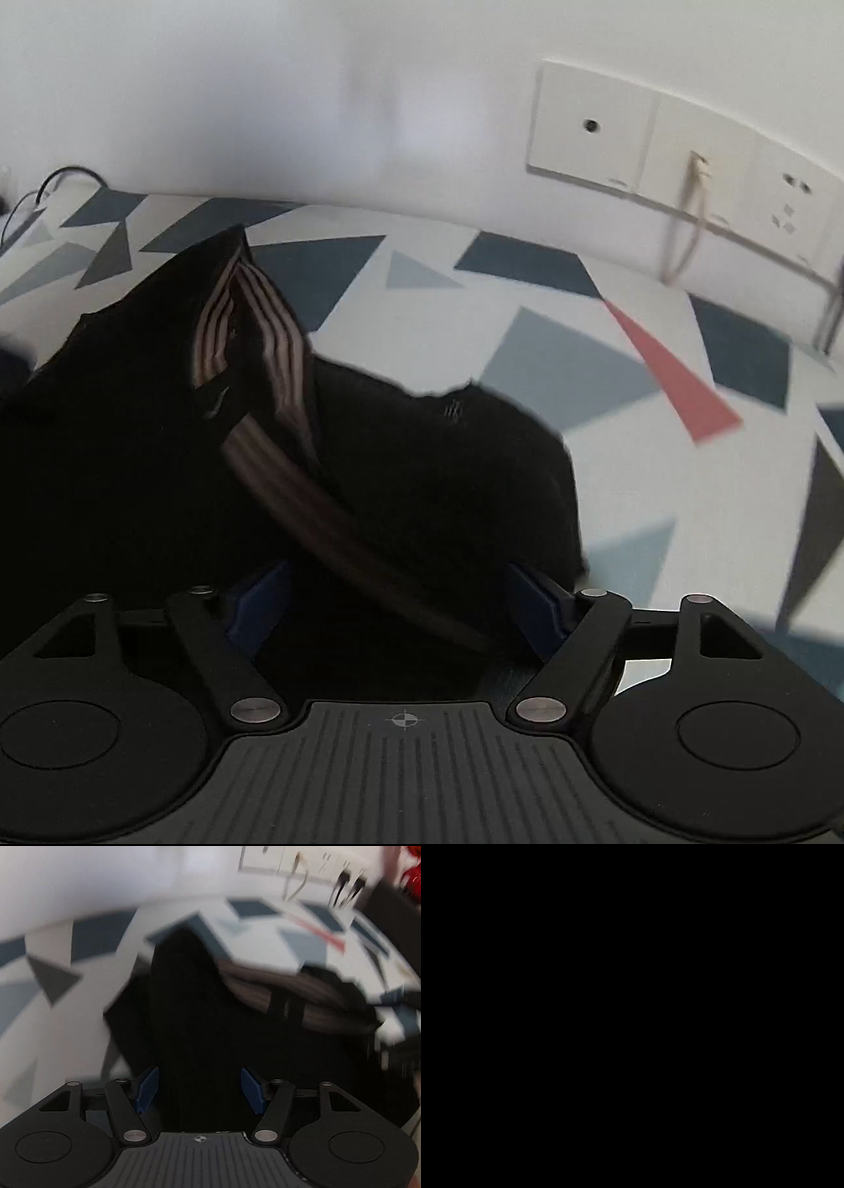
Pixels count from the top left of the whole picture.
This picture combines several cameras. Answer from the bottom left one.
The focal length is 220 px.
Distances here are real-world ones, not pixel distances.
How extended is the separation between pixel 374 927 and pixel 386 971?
221 mm

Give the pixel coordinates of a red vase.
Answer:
(415, 879)

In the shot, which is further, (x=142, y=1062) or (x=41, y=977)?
(x=41, y=977)

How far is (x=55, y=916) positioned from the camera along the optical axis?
271 millimetres

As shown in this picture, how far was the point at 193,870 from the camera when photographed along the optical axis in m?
0.32

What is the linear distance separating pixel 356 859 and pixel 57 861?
2.090 feet

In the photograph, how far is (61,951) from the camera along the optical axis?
24.7 centimetres

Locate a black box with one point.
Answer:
[394,906]

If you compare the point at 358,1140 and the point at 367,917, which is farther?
the point at 367,917

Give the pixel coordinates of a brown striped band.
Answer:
[304,985]

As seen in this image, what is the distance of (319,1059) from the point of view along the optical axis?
19.2 centimetres

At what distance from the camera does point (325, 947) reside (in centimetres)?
33.9

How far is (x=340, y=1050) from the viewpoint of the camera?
0.21 metres

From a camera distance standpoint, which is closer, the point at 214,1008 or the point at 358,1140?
the point at 358,1140

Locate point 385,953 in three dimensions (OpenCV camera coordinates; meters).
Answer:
(0.414, -0.149, 0.395)

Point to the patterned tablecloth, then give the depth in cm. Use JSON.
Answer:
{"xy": [48, 1029], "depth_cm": 18.6}

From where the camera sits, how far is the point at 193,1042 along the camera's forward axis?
168 mm

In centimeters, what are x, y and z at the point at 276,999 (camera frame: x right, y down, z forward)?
(6.5, -1.7, 21.4)

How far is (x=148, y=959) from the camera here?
0.26m

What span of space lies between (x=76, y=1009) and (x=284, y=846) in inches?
17.08

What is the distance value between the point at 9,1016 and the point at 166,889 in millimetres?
303

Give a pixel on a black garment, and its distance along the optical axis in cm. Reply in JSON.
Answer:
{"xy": [214, 1014], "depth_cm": 18.7}
